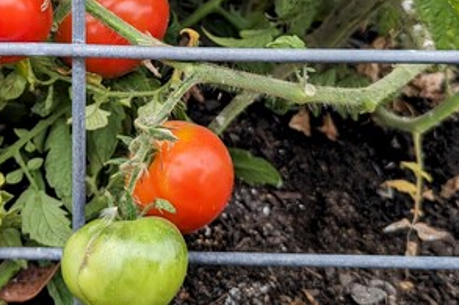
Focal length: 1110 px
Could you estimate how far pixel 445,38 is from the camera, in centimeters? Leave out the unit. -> 64.0
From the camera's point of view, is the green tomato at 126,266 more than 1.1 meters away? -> no
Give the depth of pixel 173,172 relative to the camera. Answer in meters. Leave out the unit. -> 0.605
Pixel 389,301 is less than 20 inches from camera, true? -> no
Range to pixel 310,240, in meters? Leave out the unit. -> 0.831
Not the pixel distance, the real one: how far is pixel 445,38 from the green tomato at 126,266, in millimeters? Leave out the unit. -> 230
